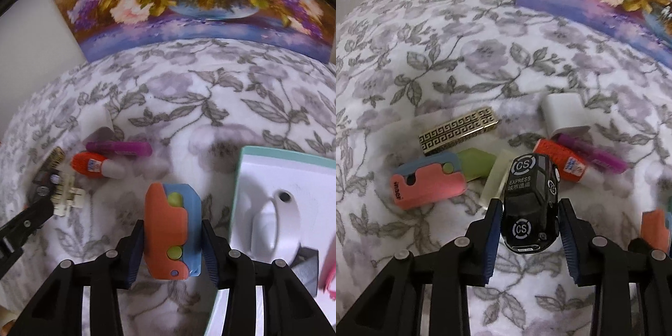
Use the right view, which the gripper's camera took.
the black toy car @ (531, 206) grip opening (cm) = 3
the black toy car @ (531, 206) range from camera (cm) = 10
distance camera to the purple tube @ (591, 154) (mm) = 196
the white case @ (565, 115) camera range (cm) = 20
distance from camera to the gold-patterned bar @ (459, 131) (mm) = 185
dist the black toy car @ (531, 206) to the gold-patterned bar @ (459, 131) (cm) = 12
